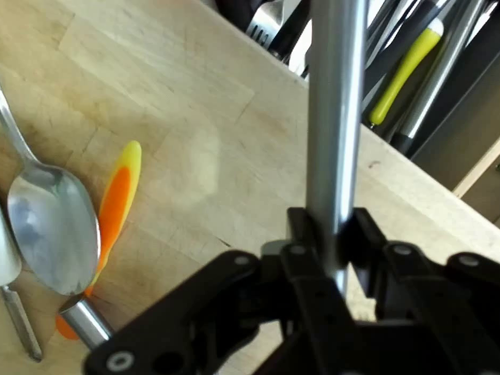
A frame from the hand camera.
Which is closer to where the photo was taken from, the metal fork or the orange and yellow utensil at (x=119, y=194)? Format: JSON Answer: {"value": "orange and yellow utensil"}
